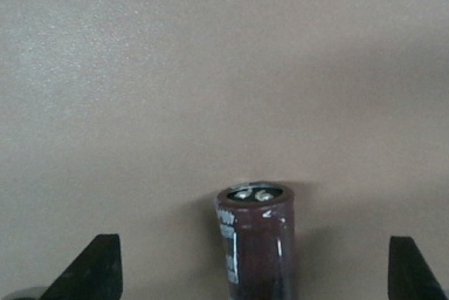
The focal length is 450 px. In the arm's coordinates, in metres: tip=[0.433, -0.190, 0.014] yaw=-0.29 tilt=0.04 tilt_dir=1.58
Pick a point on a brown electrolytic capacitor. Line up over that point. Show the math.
Brown electrolytic capacitor: pixel (257, 267)
Going straight down, the gripper lands at: (254, 260)
Error right in the picture ≈ 0.001 m
Error up in the picture ≈ -0.001 m
Picture right, in the arm's axes = (cos(yaw), sin(yaw)) = (cos(-0.29), sin(-0.29)) = (0.958, -0.286)
Picture up, in the arm's axes = (-sin(yaw), cos(yaw)) = (0.286, 0.958)
Move = error right × picture right + error up × picture up = 0.001 × (0.958, -0.286) + (-0.001) × (0.286, 0.958) = (0.001, -0.001) m
Goal = tip + move = (0.433, -0.190) + (0.001, -0.001) = (0.434, -0.191) m
Length of the move = √(0.001² + (-0.001)²) = 0.001 m
Lined up before moving (within 0.02 m)? 0.001 < 0.02, so yes
